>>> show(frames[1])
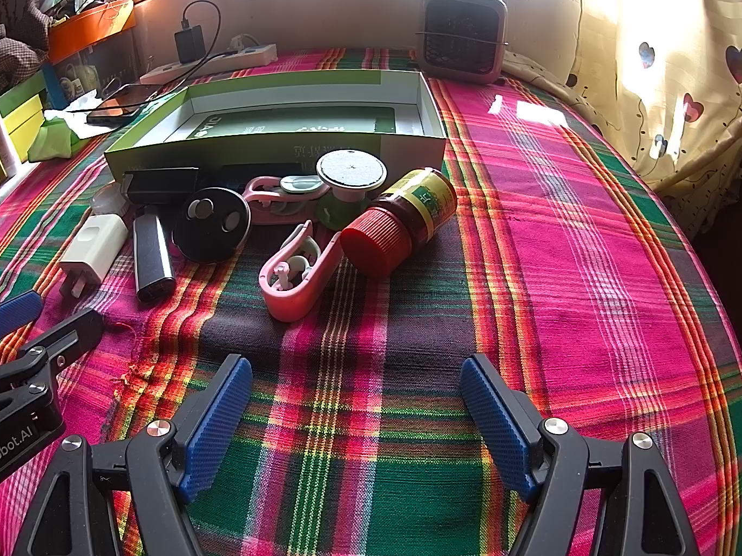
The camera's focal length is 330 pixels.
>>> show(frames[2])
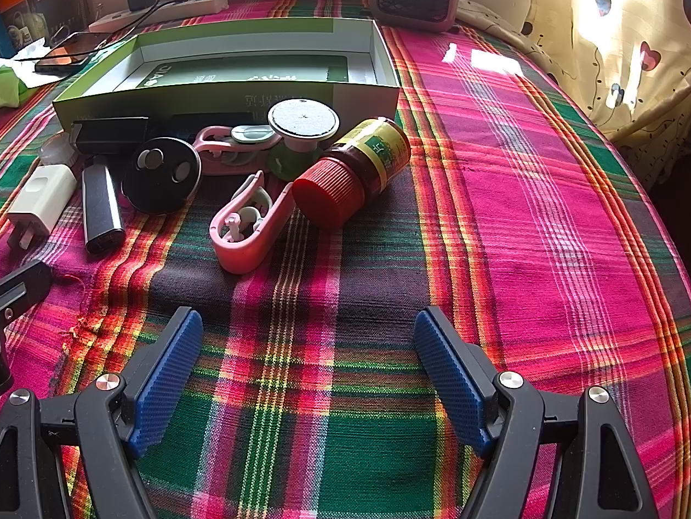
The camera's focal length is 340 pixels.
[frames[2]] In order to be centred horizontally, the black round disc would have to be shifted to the right.
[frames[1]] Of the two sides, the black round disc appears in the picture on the left.
